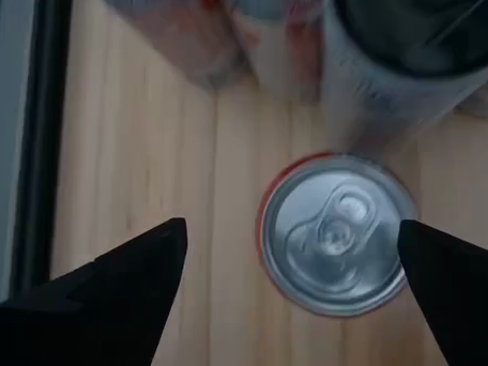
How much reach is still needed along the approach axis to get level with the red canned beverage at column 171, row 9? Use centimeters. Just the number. 8.5
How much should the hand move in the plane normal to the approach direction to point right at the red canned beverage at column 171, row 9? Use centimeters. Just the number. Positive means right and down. [-5.5, -7.4]
